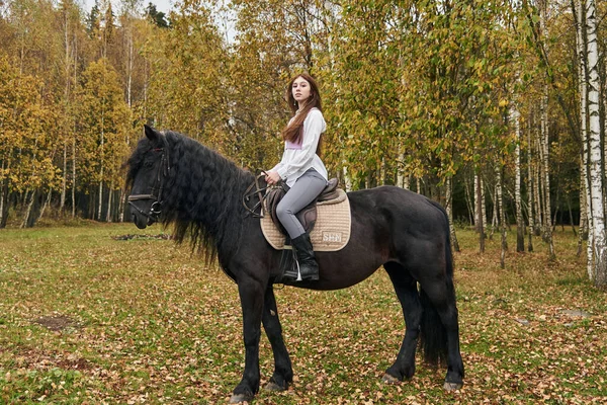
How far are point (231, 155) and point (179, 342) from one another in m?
14.0

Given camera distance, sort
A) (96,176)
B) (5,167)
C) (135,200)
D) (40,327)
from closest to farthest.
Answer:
(135,200) → (40,327) → (5,167) → (96,176)

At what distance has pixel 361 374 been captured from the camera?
19.2 feet

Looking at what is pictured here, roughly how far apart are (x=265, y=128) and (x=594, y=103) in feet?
48.5

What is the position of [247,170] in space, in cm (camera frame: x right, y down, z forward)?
(-66, -38, 539)

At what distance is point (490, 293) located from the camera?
1095 centimetres

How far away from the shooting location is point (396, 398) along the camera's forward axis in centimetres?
507

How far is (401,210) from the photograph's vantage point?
541 cm

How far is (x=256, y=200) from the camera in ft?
16.9

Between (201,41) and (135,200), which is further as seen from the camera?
(201,41)

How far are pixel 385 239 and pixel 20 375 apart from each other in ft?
13.9

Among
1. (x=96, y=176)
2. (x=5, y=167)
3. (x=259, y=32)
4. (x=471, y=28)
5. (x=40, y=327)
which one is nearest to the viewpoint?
(x=40, y=327)

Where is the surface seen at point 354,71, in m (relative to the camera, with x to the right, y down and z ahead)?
(1.32, -3.38, 11.80)

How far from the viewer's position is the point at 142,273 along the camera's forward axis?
13312mm

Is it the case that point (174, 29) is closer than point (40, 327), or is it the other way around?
point (40, 327)

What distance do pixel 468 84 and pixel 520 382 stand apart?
22.3 feet

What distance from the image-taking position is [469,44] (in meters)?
9.81

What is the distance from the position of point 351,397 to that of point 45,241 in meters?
20.5

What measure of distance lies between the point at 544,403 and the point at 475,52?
29.3 ft

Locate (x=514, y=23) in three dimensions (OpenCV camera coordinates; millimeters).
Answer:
(4386, -3713, 9500)

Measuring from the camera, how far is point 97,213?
46125 mm

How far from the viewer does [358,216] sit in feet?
17.7

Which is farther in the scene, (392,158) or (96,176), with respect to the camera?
(96,176)
